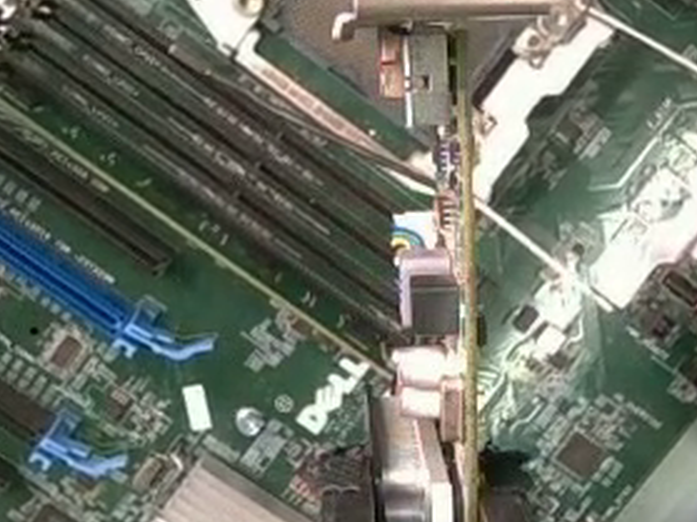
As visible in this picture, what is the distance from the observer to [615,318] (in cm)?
28.8

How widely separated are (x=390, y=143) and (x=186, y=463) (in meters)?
0.111

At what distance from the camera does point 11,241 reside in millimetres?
269

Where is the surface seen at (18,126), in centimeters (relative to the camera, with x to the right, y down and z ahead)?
(-9.1, -3.7, 27.0)

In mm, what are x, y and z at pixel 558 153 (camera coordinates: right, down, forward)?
(59, -31, 276)

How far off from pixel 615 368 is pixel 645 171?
0.194 ft

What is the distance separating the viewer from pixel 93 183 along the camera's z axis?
10.77 inches

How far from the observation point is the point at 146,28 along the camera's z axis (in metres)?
0.261

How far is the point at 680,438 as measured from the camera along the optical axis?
0.296 m

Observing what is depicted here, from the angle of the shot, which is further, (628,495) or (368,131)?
(628,495)

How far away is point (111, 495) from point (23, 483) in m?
0.026

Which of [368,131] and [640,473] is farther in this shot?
[640,473]

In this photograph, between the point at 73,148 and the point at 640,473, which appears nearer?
the point at 73,148

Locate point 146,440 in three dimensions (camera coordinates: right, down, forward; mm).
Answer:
(-59, 52, 293)

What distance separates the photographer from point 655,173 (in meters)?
0.278

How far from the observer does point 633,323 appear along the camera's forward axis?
0.288 m

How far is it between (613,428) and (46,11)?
20.0cm

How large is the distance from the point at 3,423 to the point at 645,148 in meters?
0.199

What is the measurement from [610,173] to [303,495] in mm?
131

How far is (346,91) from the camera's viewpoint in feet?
0.883

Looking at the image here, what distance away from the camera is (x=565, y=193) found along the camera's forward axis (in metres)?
0.279
